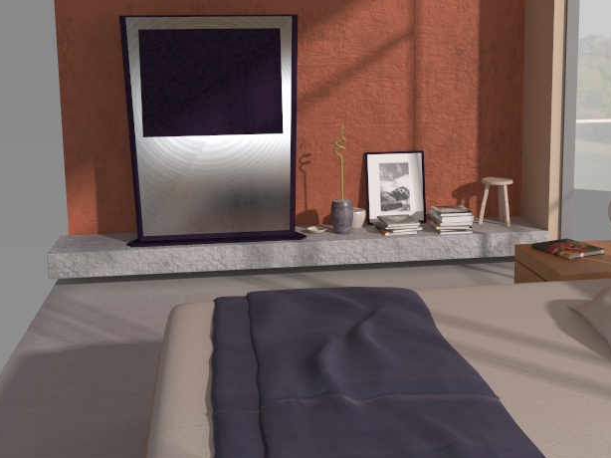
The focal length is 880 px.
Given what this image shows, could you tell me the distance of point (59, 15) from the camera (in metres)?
6.29

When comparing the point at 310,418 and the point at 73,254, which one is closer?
the point at 310,418

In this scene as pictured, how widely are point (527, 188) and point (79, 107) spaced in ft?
11.3

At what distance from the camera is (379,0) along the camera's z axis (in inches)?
256

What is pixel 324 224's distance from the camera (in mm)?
6810

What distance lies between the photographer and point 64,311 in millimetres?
5695

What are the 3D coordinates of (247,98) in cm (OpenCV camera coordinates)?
(-40, -91, 613)

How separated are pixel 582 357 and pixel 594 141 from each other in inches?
825

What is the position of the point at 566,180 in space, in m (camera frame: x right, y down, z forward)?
(1.90, -0.35, 6.33)

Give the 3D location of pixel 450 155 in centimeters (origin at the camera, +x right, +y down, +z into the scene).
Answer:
(113, -57, 682)

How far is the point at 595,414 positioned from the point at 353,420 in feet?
2.39

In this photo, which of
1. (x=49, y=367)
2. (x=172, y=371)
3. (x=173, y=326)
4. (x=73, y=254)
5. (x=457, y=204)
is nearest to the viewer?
(x=172, y=371)

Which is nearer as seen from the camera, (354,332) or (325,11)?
(354,332)

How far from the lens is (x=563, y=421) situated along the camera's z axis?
2576mm

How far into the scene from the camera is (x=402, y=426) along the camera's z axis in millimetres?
2503

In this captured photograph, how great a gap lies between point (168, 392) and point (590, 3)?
71.1 ft

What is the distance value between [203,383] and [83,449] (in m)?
1.10

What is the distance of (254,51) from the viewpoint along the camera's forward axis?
20.0 ft

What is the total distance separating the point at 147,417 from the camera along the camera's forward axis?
160 inches

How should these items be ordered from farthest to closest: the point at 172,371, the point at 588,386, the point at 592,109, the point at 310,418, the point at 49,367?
the point at 592,109 → the point at 49,367 → the point at 172,371 → the point at 588,386 → the point at 310,418

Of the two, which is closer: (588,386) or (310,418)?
(310,418)

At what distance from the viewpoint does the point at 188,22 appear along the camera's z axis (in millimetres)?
6019

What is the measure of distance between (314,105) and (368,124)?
44cm
